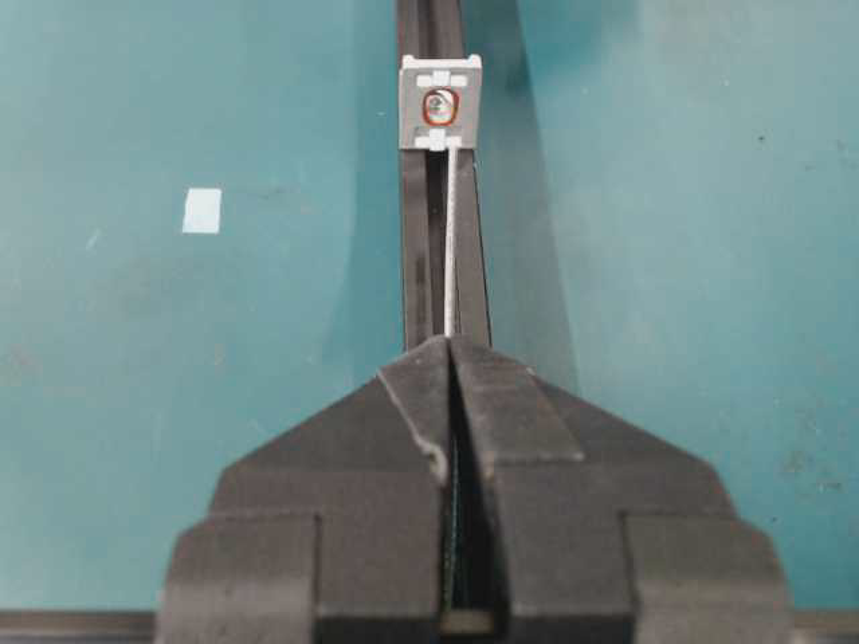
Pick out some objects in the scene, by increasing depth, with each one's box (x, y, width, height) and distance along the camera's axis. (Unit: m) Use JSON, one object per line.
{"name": "silver metal bracket", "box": [399, 55, 83, 97], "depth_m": 0.215}
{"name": "black metal rail", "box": [397, 0, 94, 350], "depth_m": 0.262}
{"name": "white square sticker", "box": [183, 188, 38, 45], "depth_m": 0.266}

